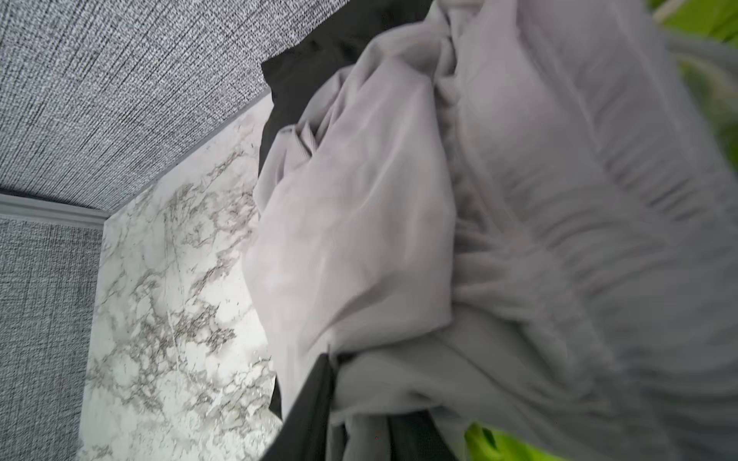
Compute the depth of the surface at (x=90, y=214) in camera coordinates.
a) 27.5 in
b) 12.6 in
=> a) 27.5 in
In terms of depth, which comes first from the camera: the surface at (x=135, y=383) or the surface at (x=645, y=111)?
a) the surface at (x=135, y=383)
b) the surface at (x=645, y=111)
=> b) the surface at (x=645, y=111)
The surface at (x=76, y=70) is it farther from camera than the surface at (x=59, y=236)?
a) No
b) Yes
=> a) No
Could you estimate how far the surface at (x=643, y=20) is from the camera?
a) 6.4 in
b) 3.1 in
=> b) 3.1 in
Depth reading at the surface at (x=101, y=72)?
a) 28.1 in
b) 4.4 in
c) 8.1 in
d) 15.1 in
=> d) 15.1 in
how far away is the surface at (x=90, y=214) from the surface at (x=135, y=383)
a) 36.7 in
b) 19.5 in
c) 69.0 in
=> b) 19.5 in
